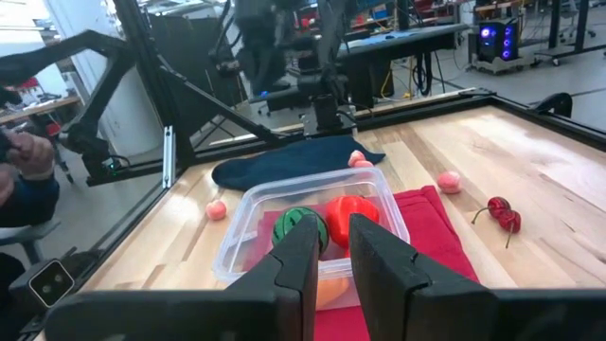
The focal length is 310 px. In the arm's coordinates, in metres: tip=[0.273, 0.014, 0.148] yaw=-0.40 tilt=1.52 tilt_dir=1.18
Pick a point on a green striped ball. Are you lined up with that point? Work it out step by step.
Green striped ball: pixel (282, 222)
Going straight down, the gripper lands: below the picture
Offset right in the picture: about -0.051 m
Offset up in the picture: about 0.184 m
Picture right, in the arm's axes = (cos(yaw), sin(yaw)) = (cos(-0.40), sin(-0.40)) = (0.921, -0.389)
Picture up, in the arm's axes = (-sin(yaw), cos(yaw)) = (0.389, 0.921)
Move = offset right * picture right + offset up * picture up = -0.051 * (0.921, -0.389) + 0.184 * (0.389, 0.921) = (0.025, 0.189) m
Target = tip + move = (0.273, 0.014) + (0.025, 0.189) = (0.298, 0.203) m
Length of the move = sqrt(0.025^2 + 0.189^2) = 0.191 m
Lined up (within 0.02 m)? 0.191 >= 0.02, so no
